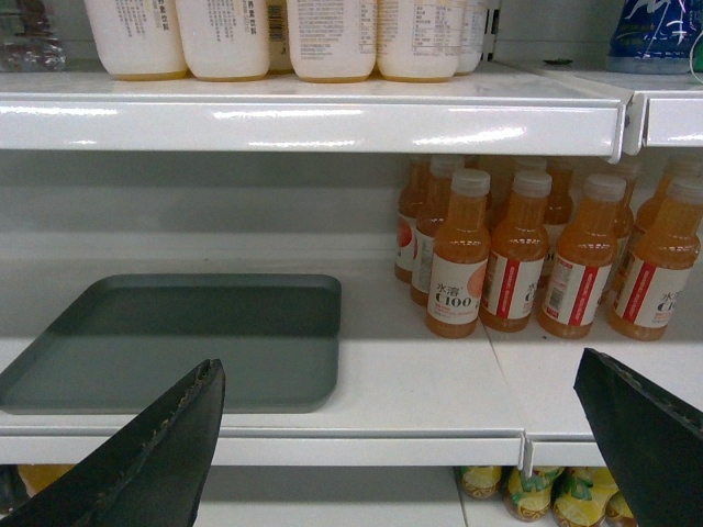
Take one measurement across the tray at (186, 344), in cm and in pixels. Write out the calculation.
Real size ≈ 34.3 cm
Endpoints: (32, 344), (337, 344)
Size in the image = 337 - 32 = 305 px
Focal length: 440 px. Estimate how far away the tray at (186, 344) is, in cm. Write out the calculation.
Distance from the camera = focal length × real size / size in the image = 440 × 34.3 / 305 = 49.5 cm
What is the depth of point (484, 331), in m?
0.540
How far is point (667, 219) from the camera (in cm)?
47.6
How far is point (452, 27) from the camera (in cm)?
30.5
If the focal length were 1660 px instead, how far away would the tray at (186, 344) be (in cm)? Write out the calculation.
Distance from the camera = focal length × real size / size in the image = 1660 × 34.3 / 305 = 186.7 cm
